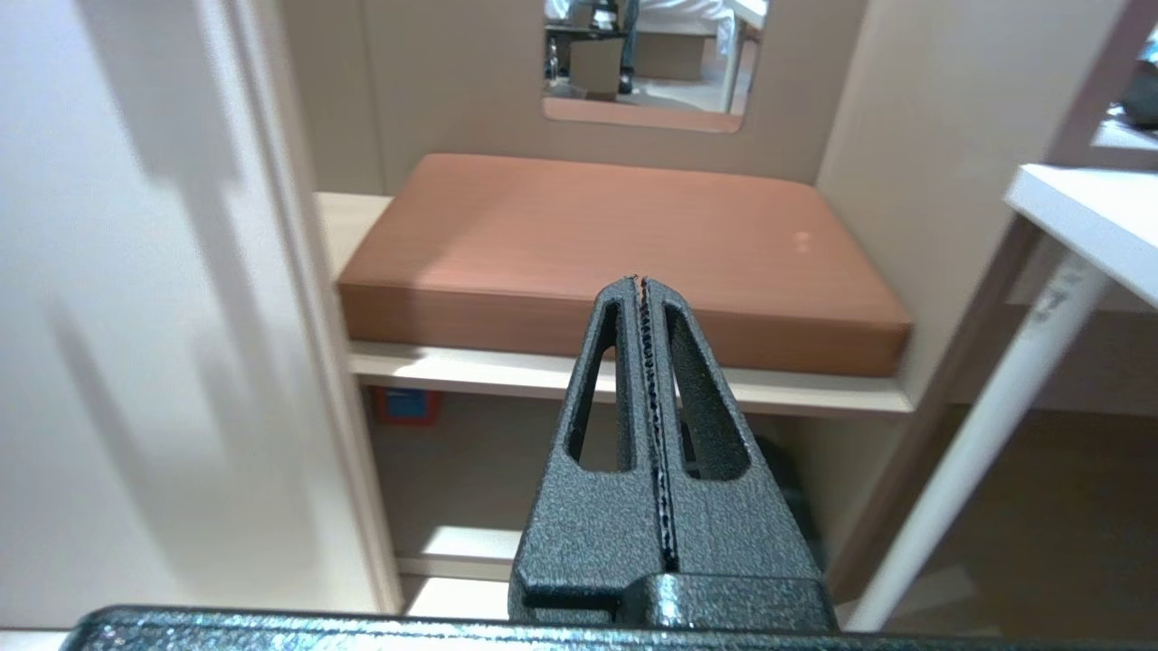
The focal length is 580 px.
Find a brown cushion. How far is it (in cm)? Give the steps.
Pixel: (625, 244)
Edges: (360, 244), (884, 281)
Size in the image = √((884 − 360)² + (281 − 244)²) = 525 px
Actual size ≈ 66.8 cm
Distance from the camera = focal length × actual size / size in the image = 580 × 66.8 / 525 = 73.8 cm
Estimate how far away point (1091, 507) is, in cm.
112.6
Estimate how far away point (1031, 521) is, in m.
1.091
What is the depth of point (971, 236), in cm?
59.4
